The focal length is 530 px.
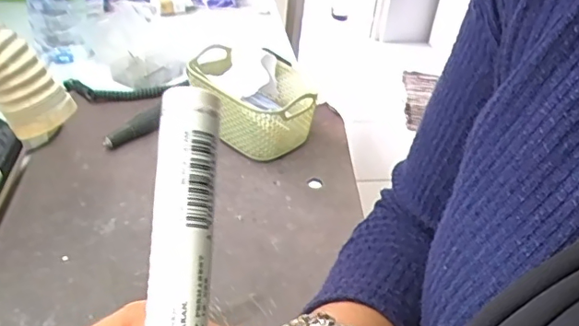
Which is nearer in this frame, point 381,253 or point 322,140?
point 381,253

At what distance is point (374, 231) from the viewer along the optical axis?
30.7 cm

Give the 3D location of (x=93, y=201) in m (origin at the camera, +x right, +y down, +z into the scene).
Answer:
(-0.215, 0.042, 0.579)

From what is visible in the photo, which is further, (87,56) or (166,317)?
(87,56)

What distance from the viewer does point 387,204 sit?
1.121ft

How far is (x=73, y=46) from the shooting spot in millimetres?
845

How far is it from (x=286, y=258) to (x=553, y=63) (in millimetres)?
401

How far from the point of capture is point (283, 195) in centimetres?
62.9

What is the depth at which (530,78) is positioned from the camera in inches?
7.27

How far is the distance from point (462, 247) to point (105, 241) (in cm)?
43.1

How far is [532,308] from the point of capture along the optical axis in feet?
0.497

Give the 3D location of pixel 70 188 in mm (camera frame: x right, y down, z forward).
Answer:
(-244, 28, 588)

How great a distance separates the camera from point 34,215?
0.546m

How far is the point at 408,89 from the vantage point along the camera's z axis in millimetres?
2501

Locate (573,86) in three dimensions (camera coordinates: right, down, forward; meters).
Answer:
(0.094, -0.025, 0.174)

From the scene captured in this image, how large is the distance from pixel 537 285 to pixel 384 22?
9.343ft

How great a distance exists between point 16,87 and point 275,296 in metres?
0.304

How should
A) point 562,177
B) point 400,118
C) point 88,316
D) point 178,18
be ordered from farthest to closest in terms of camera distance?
point 400,118
point 178,18
point 88,316
point 562,177

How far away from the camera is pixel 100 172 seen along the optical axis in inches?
24.58

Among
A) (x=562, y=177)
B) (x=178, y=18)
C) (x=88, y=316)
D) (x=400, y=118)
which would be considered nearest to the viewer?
(x=562, y=177)

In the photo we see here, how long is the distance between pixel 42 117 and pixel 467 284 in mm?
436

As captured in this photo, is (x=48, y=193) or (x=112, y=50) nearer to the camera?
(x=48, y=193)

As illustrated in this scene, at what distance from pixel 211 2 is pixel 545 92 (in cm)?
97.9
